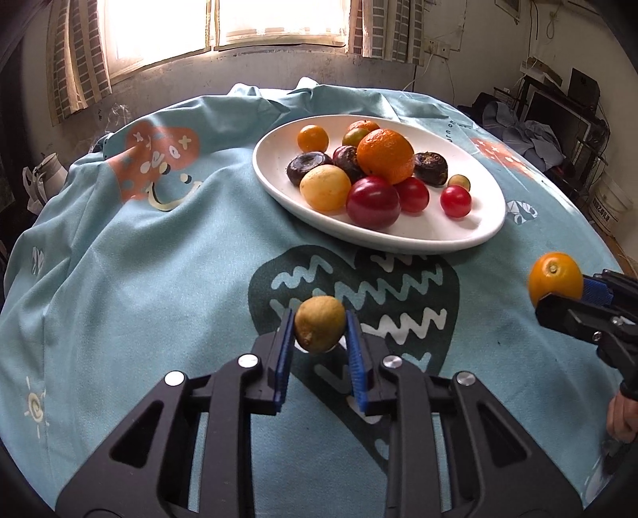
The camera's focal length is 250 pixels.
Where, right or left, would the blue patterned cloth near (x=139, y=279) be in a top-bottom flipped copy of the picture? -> left
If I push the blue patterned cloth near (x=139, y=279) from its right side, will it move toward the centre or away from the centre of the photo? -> away from the centre
